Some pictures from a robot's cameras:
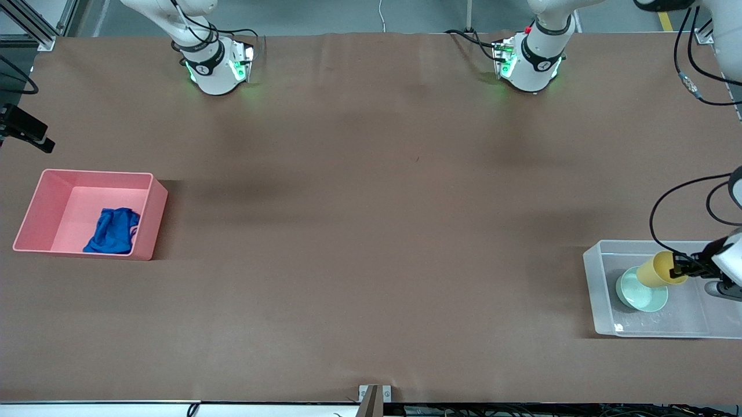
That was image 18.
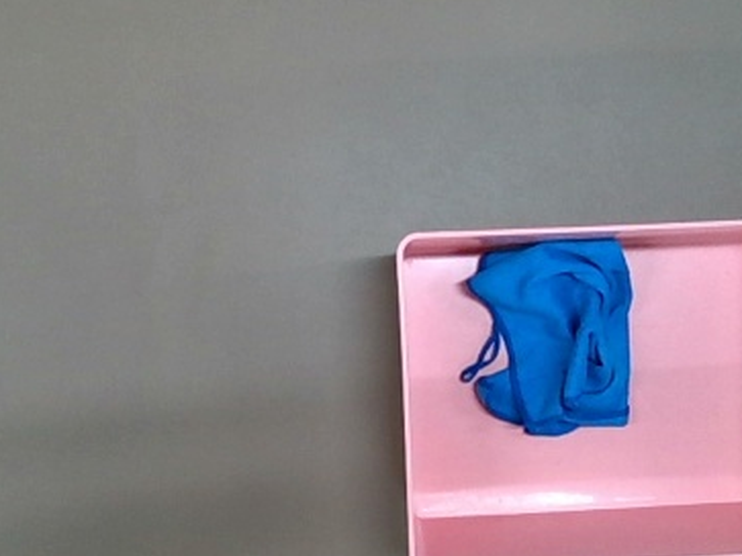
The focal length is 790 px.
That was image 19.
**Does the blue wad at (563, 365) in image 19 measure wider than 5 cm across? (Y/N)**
Y.

